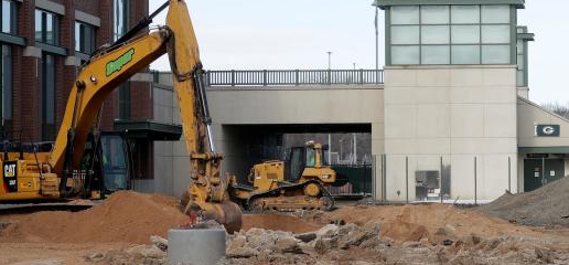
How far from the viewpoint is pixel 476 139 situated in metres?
67.3

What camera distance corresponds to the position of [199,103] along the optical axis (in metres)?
28.4

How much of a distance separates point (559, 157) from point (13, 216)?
41340mm

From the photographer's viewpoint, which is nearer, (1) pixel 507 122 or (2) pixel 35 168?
(2) pixel 35 168

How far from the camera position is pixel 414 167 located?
67.6 metres

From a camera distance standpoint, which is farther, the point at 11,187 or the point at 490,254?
the point at 11,187

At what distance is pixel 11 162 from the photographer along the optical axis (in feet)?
110

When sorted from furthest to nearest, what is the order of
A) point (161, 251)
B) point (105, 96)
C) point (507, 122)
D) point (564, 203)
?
point (507, 122), point (564, 203), point (105, 96), point (161, 251)

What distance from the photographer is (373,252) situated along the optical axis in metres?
27.4

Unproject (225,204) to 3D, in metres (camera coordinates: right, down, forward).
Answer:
(-1.18, 1.45, 28.91)

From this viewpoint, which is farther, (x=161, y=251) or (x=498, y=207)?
(x=498, y=207)

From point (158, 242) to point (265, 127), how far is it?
4657 cm

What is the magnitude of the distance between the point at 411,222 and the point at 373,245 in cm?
830

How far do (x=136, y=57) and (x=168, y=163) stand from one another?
37130 millimetres

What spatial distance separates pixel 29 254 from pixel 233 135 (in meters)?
45.0

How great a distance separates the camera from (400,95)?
2673 inches

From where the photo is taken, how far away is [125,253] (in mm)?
26101

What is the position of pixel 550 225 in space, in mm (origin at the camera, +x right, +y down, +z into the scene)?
(8339, 2927, 44319)

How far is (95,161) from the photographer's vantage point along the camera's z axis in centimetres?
3454

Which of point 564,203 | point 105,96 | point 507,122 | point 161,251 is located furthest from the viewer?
point 507,122

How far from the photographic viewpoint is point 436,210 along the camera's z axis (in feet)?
137

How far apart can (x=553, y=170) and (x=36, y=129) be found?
93.1ft

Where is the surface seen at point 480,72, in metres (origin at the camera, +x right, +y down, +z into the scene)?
(9.32, -2.85, 67.36)
